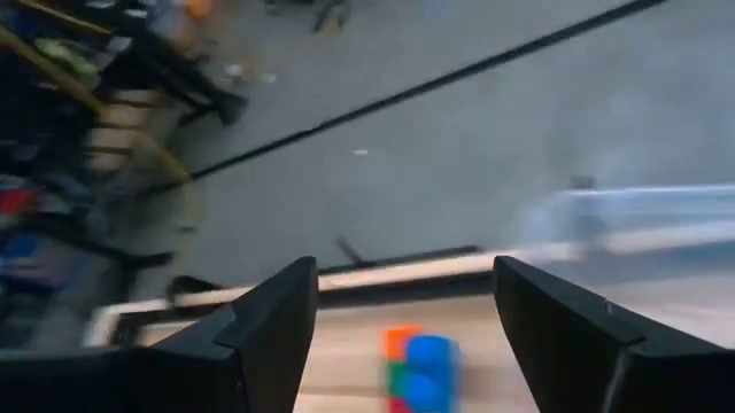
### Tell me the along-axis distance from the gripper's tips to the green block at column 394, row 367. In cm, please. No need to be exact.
19 cm.

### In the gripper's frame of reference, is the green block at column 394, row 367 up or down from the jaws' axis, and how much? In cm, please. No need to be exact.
22 cm down.

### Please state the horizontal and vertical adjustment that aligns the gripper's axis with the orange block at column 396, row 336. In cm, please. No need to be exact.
1 cm right and 20 cm down.

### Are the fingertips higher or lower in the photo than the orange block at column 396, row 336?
Higher.

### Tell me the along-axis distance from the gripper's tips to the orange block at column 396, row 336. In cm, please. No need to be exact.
21 cm.

